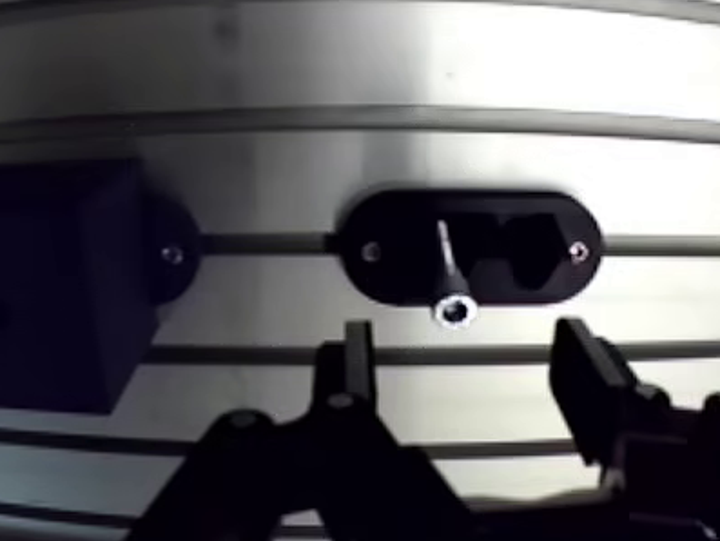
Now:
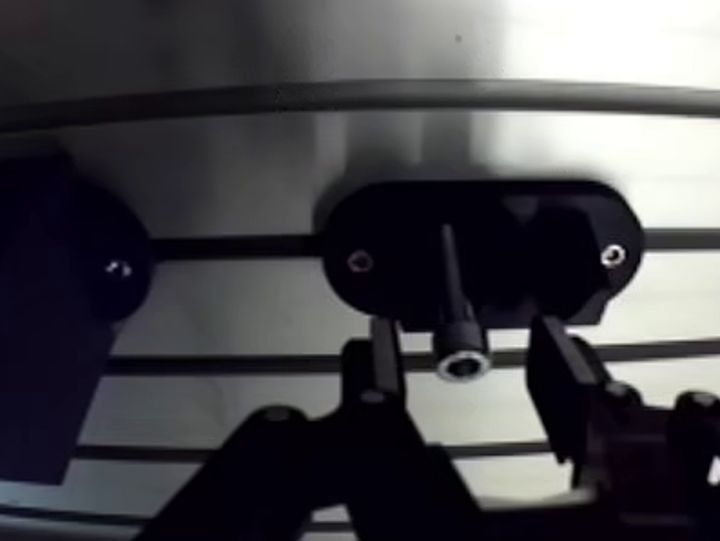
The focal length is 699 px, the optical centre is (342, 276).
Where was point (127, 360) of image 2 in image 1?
[166, 349]
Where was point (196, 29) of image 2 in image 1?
[253, 61]
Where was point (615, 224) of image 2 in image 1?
[578, 225]
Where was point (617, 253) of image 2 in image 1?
[581, 250]
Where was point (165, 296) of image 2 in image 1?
[207, 288]
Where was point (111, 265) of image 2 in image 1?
[166, 250]
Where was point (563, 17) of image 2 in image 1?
[529, 58]
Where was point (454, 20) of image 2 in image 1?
[447, 60]
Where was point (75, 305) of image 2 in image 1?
[134, 277]
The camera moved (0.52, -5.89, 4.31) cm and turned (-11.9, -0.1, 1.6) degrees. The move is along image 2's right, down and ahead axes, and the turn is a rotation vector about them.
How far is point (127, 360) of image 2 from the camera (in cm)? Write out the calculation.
In image 1: (166, 349)
Lens distortion: too large to triangulate
Depth by eye: about 25.8 cm
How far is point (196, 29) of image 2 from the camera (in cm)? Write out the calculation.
In image 1: (253, 61)
Lens distortion: too large to triangulate
Depth by eye: about 18.4 cm
